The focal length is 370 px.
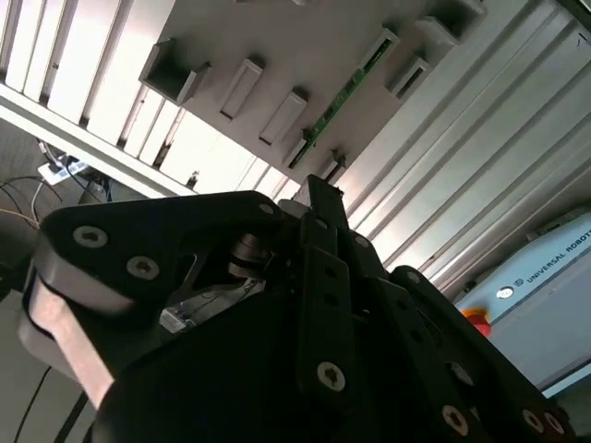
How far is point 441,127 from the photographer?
1.140ft

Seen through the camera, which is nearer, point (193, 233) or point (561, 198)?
point (193, 233)

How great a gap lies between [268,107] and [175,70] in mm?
87

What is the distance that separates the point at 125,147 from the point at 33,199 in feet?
4.219

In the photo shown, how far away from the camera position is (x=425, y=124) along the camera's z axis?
347mm

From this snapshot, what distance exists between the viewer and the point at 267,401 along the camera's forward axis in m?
0.064

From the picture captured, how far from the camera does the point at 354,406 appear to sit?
0.063 metres

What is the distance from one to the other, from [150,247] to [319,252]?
0.045 m

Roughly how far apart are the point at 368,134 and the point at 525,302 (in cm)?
26.6

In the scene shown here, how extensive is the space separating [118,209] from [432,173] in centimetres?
34.1

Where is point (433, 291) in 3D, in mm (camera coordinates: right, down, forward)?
(47, 24, 122)

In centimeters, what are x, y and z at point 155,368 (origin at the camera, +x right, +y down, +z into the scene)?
(-2.3, 2.5, 6.0)

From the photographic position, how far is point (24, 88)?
1.138 feet

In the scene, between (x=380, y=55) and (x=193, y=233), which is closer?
(x=193, y=233)

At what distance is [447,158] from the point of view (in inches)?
14.28

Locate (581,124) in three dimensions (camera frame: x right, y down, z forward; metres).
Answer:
(0.270, -0.089, 0.340)

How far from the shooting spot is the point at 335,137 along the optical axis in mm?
350

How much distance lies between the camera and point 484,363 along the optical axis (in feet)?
0.317

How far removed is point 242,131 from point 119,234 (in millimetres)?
283

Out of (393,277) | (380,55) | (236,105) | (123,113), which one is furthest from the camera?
(123,113)

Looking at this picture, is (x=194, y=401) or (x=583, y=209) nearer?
(x=194, y=401)

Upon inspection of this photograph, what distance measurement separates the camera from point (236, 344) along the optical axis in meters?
0.072

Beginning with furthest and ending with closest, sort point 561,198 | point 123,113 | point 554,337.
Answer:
point 554,337 > point 561,198 > point 123,113
